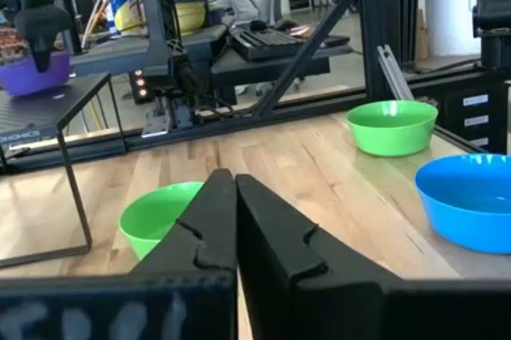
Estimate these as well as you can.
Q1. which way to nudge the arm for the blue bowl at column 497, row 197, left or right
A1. Pretty sure it's right.

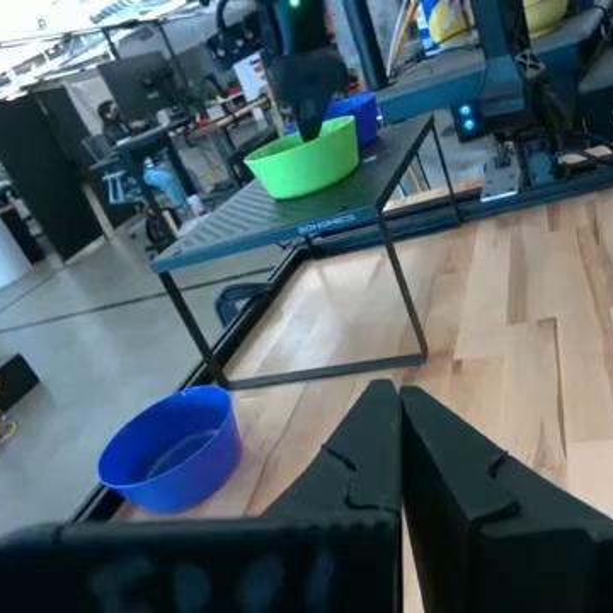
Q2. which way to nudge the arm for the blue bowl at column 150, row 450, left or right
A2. Pretty sure it's left.

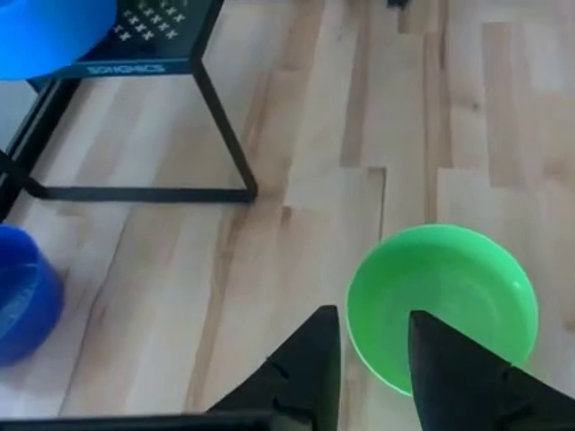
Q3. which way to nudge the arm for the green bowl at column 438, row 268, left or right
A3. Pretty sure it's right.

